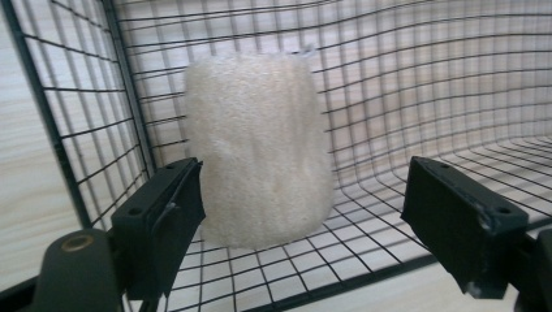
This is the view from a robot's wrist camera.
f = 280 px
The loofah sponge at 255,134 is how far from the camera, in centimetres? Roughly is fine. ~11 cm
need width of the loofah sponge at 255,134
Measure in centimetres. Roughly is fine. ~5 cm
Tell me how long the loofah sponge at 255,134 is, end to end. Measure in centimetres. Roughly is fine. ~7 cm
